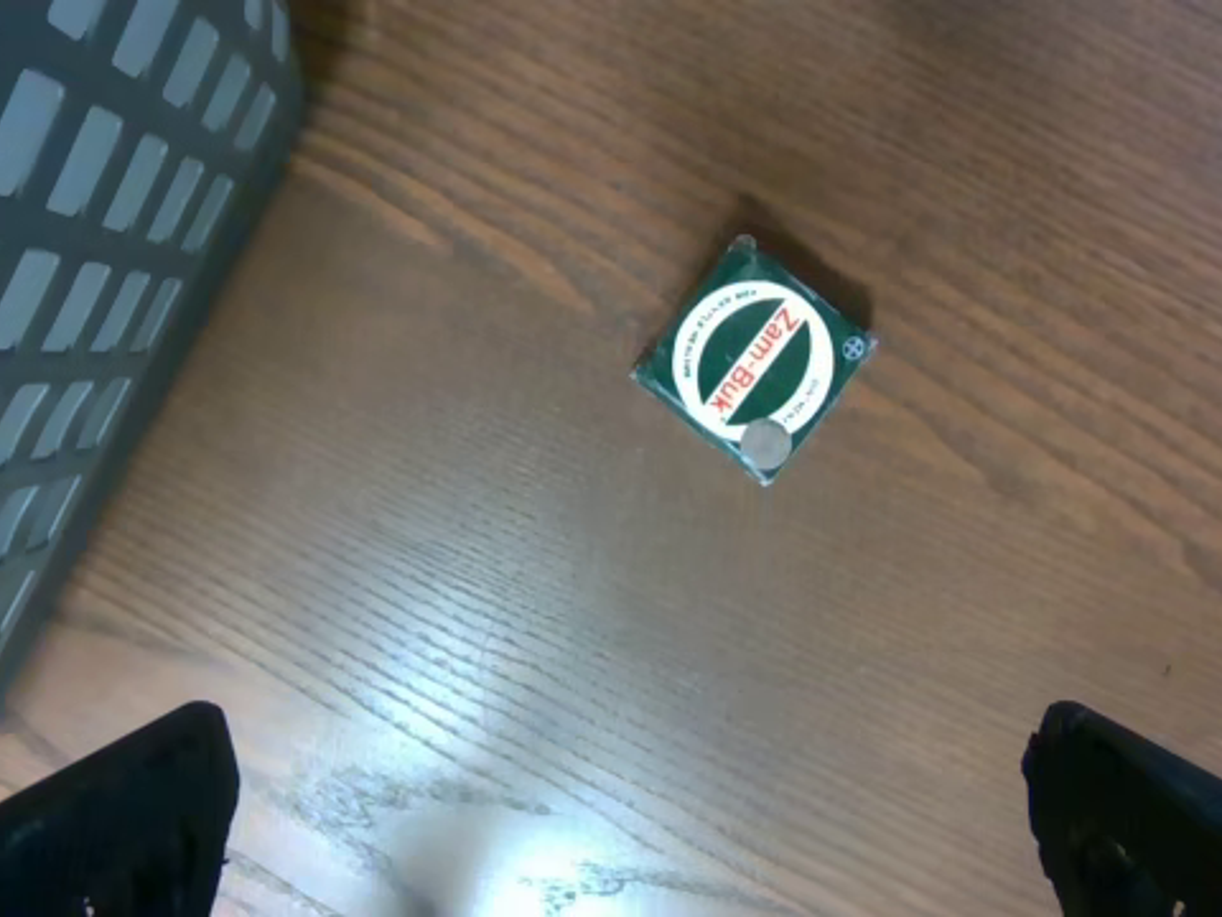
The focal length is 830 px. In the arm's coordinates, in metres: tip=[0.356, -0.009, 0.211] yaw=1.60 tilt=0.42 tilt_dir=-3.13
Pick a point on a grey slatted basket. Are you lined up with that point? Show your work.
Grey slatted basket: at (47, 138)
Where the gripper would land: (613, 530)
Error right in the image ≈ -0.121 m
Error up in the image ≈ 0.098 m
Image right, in the arm's axes = (cos(yaw), sin(yaw)) = (cos(1.60), sin(1.60)) = (-0.029, 1.000)
Image up, in the arm's axes = (-sin(yaw), cos(yaw)) = (-1.000, -0.029)
Move = error right * image right + error up * image up = -0.121 * (-0.029, 1.000) + 0.098 * (-1.000, -0.029) = (-0.094, -0.124) m
Target = tip + move = (0.356, -0.009) + (-0.094, -0.124) = (0.262, -0.133) m
Distance to move = sqrt((-0.094)^2 + (-0.124)^2) = 0.156 m
Lined up (within 0.02 m)? 0.156 >= 0.02, so no
